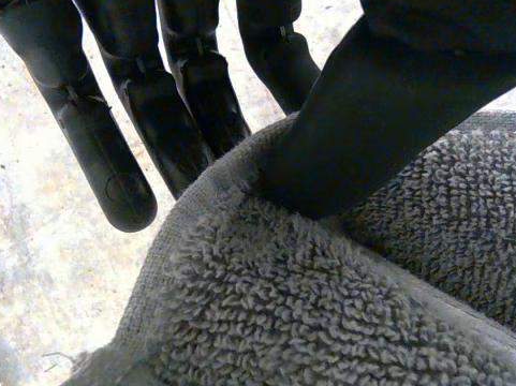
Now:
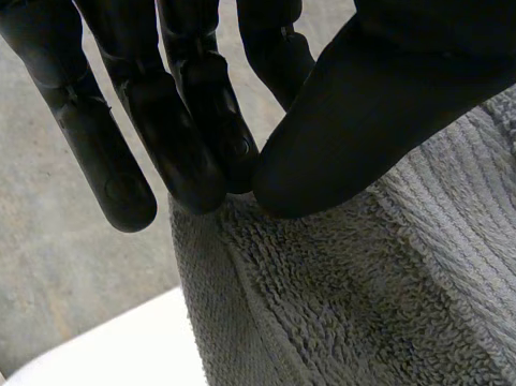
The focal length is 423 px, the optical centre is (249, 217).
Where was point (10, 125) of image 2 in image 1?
[73, 273]
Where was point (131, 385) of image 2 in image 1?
out of view
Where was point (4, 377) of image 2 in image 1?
out of view
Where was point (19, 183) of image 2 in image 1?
[77, 318]
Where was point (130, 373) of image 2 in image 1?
out of view
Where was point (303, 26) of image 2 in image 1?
hidden
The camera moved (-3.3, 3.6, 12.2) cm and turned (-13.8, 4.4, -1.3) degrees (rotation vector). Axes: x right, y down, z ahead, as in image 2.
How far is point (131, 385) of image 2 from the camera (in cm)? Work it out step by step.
Same point in image 1: out of view, so can't triangulate
Estimated depth ≈ 39.1 cm
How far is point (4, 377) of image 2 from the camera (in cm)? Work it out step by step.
Same point in image 1: out of view, so can't triangulate
Estimated depth ≈ 53.3 cm
